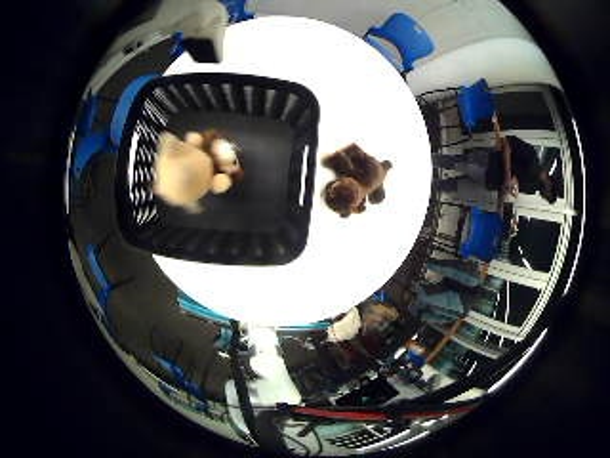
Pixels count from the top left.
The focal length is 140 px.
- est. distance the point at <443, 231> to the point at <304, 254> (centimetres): 283.9
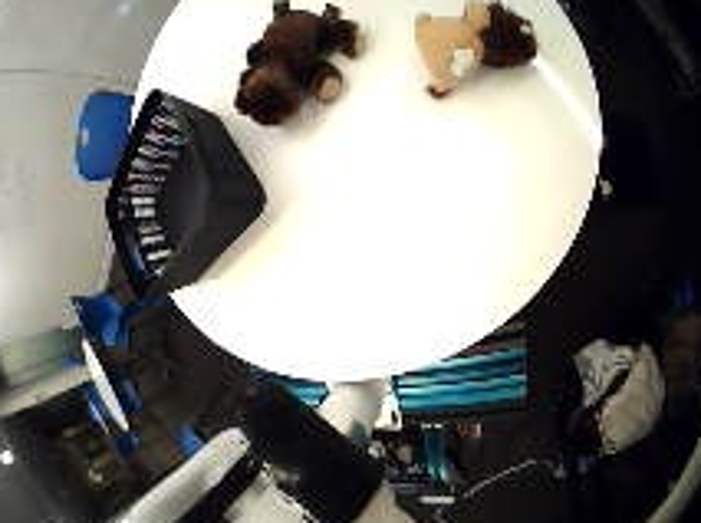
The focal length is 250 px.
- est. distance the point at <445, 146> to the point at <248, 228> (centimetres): 34.2
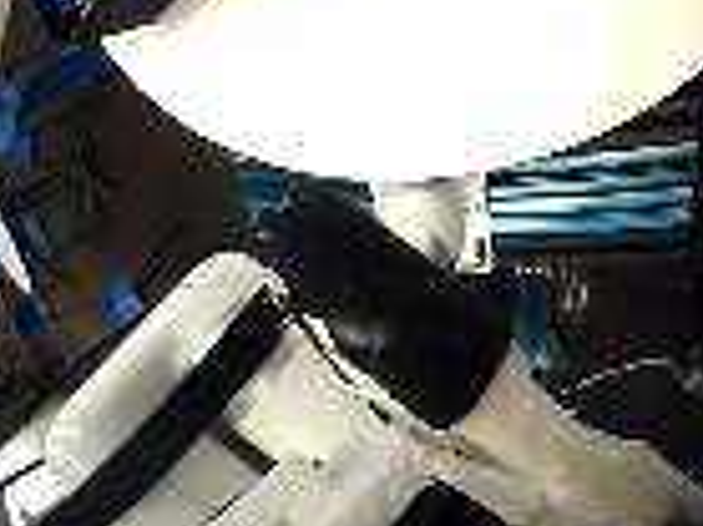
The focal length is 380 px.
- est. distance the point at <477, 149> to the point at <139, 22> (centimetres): 42.7
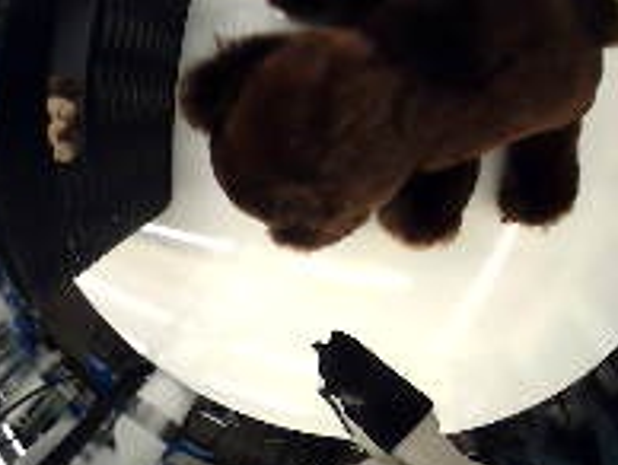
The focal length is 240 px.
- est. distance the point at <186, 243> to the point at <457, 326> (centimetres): 25.4
